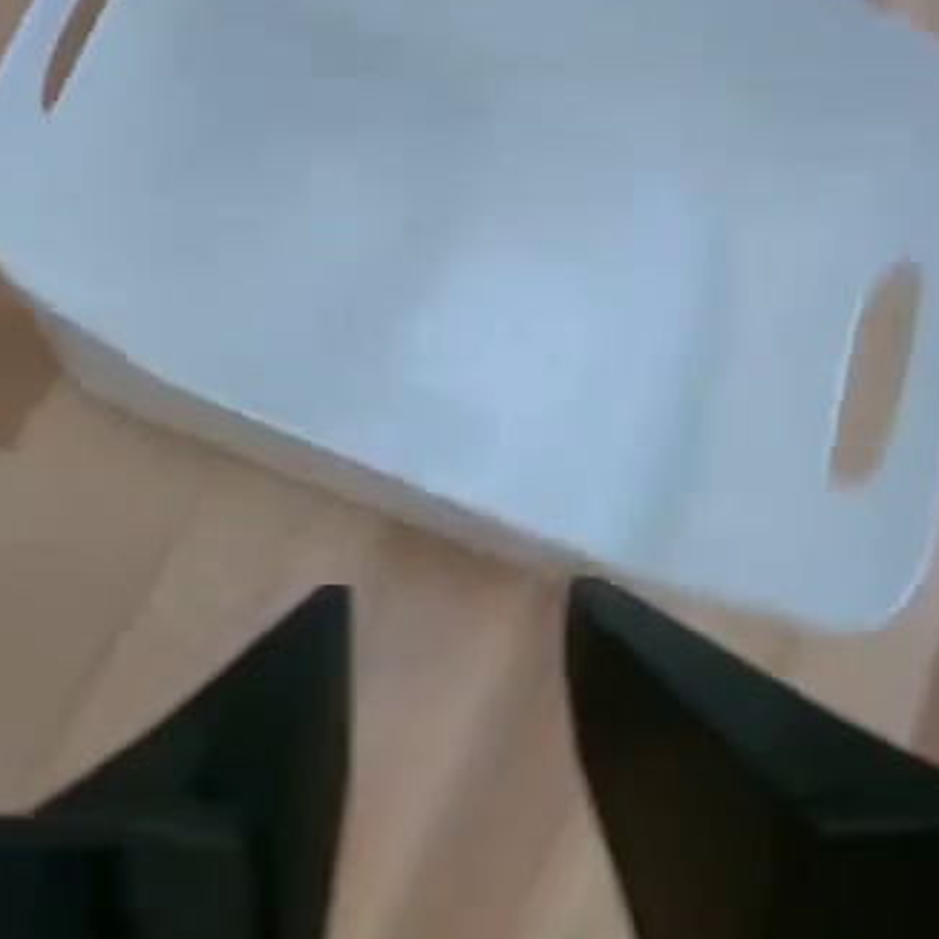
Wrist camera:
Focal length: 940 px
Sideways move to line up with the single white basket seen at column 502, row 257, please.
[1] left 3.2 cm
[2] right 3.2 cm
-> [2]
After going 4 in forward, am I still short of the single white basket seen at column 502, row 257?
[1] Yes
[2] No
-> [1]
